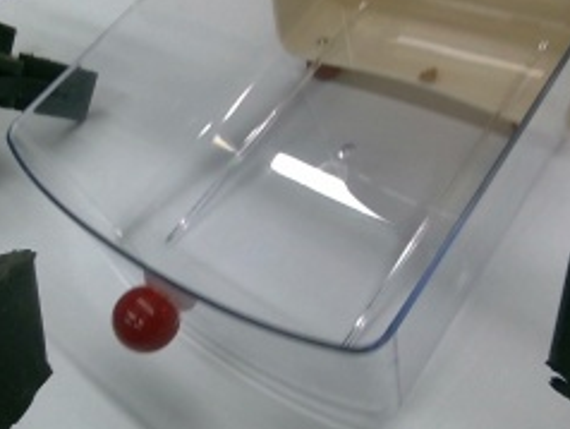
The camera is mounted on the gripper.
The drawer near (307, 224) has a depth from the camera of 19 cm.
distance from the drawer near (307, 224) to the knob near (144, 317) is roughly 8 cm
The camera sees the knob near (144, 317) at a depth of 13 cm.
